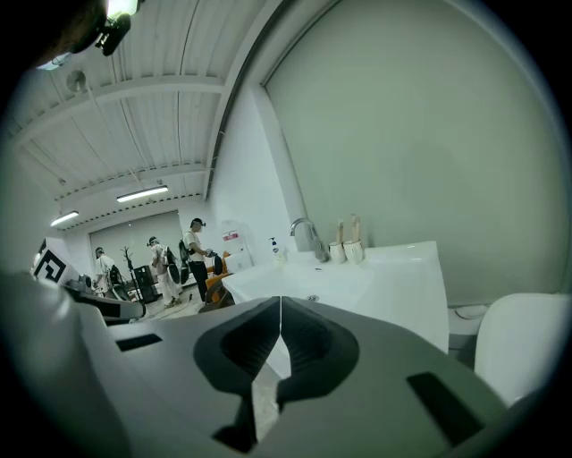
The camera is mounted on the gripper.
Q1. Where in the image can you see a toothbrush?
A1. (x=357, y=225)

